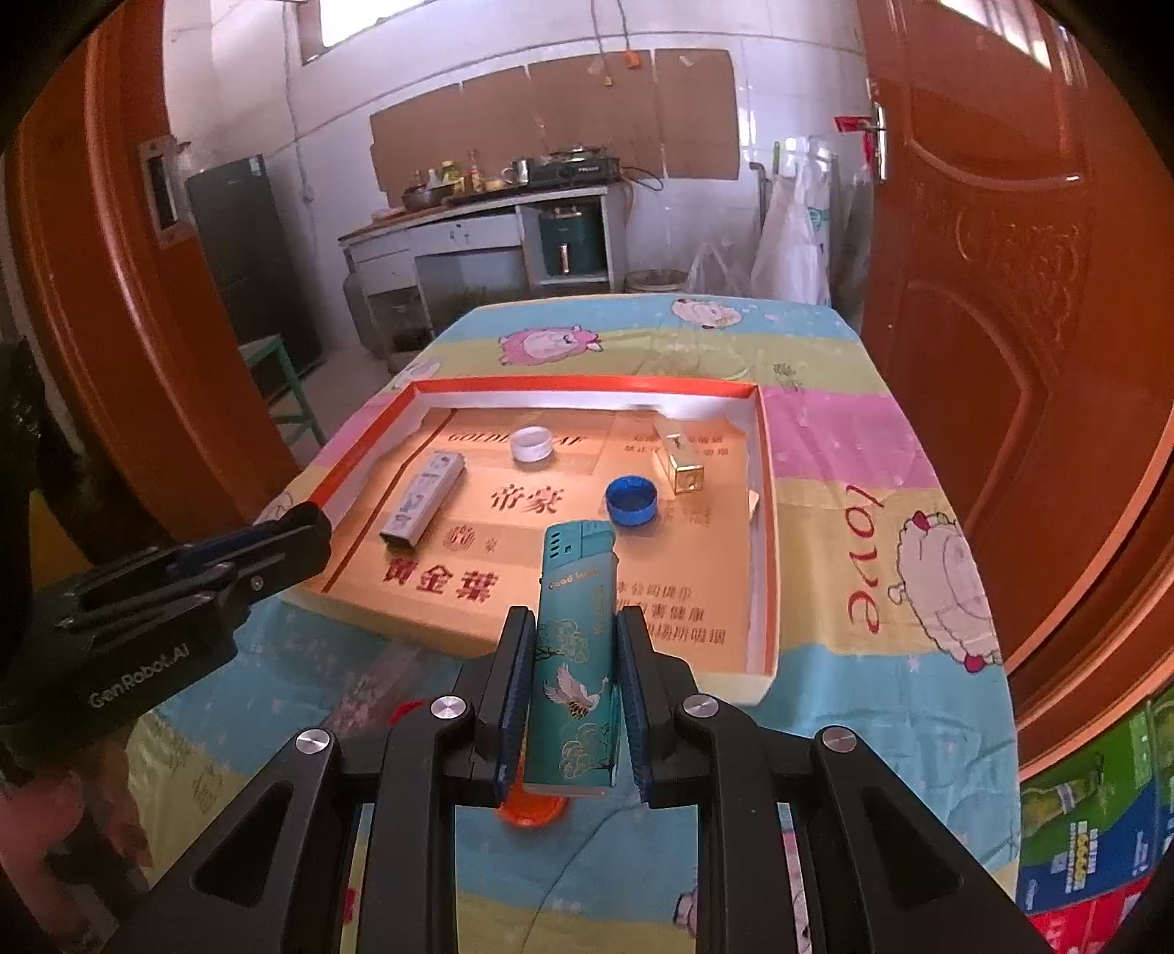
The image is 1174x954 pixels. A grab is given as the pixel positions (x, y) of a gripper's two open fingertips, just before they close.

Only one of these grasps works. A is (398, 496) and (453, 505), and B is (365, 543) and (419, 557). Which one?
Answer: A

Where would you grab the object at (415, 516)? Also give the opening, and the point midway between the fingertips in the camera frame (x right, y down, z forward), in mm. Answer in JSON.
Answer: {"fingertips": [[393, 495], [458, 506]], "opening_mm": 58, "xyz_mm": [-106, -2, 298]}

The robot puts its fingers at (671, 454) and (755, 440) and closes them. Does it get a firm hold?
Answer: No

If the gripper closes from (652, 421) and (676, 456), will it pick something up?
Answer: No

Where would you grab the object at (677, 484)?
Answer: [[646, 465], [704, 455]]

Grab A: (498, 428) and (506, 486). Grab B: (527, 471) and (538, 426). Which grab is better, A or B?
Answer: B

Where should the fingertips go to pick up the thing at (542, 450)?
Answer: [[498, 456], [567, 440]]

